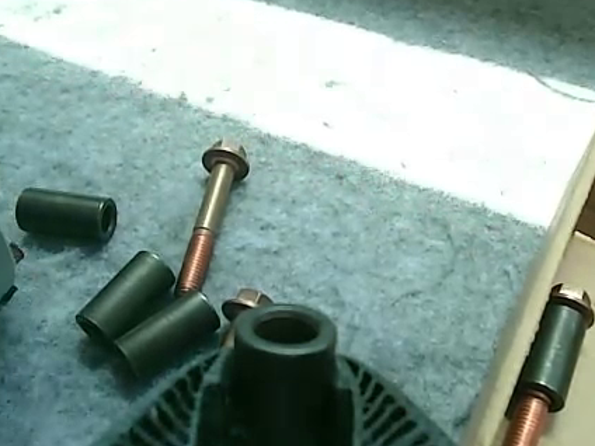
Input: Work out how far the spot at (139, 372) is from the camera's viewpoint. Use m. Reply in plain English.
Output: It's about 0.212 m away.
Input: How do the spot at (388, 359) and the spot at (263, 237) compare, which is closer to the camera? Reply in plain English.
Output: The spot at (388, 359) is closer to the camera.
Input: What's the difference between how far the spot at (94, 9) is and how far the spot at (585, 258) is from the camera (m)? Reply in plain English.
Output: The spot at (94, 9) sits 0.106 m further back.
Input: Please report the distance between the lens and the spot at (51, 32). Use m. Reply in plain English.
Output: Looks like 0.348 m.
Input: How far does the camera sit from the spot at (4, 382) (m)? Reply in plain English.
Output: Looks like 0.219 m.
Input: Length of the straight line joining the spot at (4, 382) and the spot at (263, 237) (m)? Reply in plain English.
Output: Close to 0.108 m.
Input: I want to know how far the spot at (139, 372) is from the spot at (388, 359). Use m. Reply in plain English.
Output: That's roughly 0.087 m.
